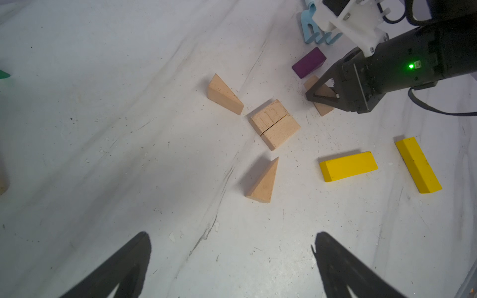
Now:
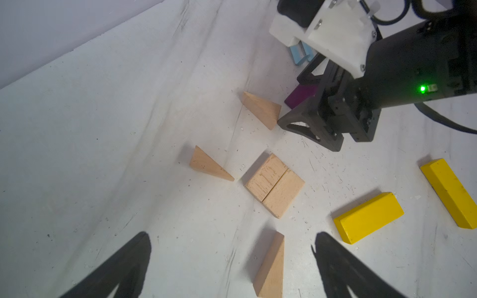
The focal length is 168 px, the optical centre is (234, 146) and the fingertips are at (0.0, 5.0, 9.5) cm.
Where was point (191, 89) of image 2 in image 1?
[215, 38]
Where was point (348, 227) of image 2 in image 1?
[331, 168]
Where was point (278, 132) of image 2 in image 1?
[283, 88]
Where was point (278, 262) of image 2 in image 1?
[271, 174]
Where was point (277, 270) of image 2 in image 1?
[269, 180]
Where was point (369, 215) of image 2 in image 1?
[349, 163]
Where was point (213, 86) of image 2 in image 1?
[234, 40]
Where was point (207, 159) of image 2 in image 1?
[224, 85]
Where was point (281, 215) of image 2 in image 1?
[277, 147]
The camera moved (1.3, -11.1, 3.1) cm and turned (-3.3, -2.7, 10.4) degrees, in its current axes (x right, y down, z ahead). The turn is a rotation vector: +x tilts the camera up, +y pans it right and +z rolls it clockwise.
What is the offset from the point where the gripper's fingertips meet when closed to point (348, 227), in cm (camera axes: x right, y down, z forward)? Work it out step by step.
In image 1: (331, 168)
Lens distortion: small
With the camera's turn undone = (331, 168) rotated by (3.3, 2.7, -10.4) degrees = (343, 140)
Disparity in y = 140 − 227 = -87 px
Pixels from centre = 140 − 146 = -6 px
Depth = (focal length × move down − pixels from centre × move ahead) ÷ disparity = (168 × (-11.1) − (-6) × 3.1) ÷ (-87) = (-1864.8 − (-18.6)) ÷ (-87) = -1846.2 ÷ (-87) = 21.2 cm
Right of the camera ≈ 14.5 cm
Down from the camera ≈ 9.5 cm
From the fingertips = (right, down, depth) − fingertips = (14.5, 9.5, 21.2) − (0.0, 5.0, 9.5) = (14.5, 4.5, 11.7) cm
Between the fingers? no
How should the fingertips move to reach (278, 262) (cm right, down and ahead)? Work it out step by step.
In image 1: (271, 174)
Lens distortion: small
With the camera's turn undone = (271, 174) rotated by (3.3, 2.7, -10.4) degrees = (283, 157)
Disparity in y = 157 − 262 = -105 px
Pixels from centre = 157 − 146 = 11 px
Depth = (focal length × move down − pixels from centre × move ahead) ÷ disparity = (168 × (-11.1) − 11 × 3.1) ÷ (-105) = (-1864.8 − 34.1) ÷ (-105) = -1898.9 ÷ (-105) = 18.1 cm
Right of the camera ≈ 4.8 cm
Down from the camera ≈ 11.8 cm
From the fingertips = (right, down, depth) − fingertips = (4.8, 11.8, 18.1) − (0.0, 5.0, 9.5) = (4.8, 6.8, 8.6) cm
Between the fingers? no
